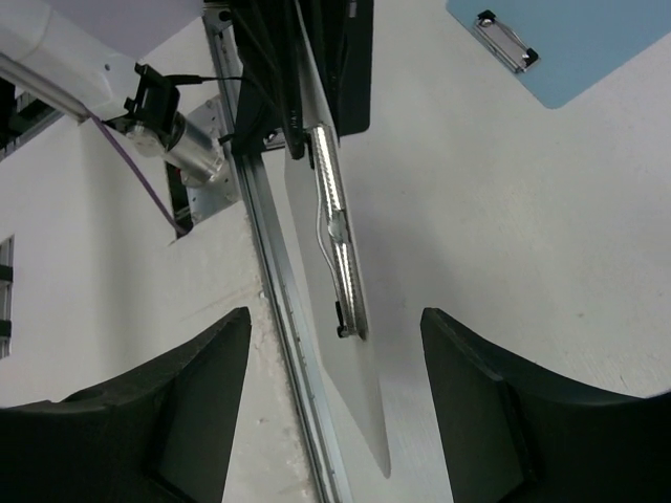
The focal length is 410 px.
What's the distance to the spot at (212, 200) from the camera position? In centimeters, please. 58.9 cm
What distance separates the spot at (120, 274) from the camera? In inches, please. 25.0 in
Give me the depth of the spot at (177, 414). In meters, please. 0.083 m
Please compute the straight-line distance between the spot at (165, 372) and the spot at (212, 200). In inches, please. 20.9 in
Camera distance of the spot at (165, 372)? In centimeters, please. 8.9 cm
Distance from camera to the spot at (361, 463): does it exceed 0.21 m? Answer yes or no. yes
